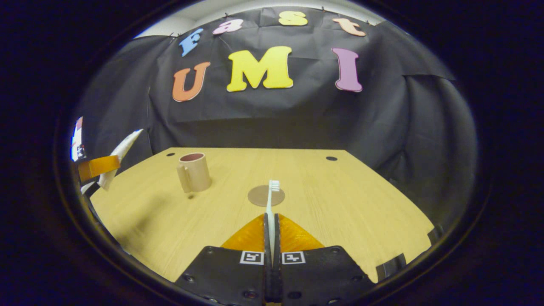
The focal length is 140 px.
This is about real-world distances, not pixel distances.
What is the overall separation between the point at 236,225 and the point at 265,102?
61.0cm

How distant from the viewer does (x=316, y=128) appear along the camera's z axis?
2.115ft

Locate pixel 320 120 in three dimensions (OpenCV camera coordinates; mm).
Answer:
(229, -202, 621)

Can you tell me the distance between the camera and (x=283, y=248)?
76 millimetres

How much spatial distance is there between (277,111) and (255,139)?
19.9 cm

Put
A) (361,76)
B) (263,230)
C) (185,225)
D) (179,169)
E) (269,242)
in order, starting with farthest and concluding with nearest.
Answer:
1. (361,76)
2. (179,169)
3. (185,225)
4. (263,230)
5. (269,242)

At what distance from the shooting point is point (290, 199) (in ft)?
1.035

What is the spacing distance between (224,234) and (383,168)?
89.2cm

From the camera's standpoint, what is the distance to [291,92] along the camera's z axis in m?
0.589

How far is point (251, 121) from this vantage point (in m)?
0.668

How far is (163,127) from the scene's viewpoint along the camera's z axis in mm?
748

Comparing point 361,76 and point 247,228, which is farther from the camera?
point 361,76

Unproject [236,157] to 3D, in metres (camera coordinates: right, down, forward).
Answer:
(-0.168, 0.006, 0.599)

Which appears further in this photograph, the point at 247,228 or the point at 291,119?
the point at 291,119

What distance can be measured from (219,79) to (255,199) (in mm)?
742

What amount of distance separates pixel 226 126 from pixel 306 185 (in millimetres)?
543

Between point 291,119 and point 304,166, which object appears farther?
point 291,119

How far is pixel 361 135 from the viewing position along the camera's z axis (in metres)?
0.607

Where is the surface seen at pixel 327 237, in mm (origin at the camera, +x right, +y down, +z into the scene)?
(97, 169, 192)

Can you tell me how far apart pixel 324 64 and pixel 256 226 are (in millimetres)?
739

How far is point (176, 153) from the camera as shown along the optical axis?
2.133ft

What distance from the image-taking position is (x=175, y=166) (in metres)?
0.481

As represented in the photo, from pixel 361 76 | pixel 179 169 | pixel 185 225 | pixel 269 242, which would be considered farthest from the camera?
pixel 361 76
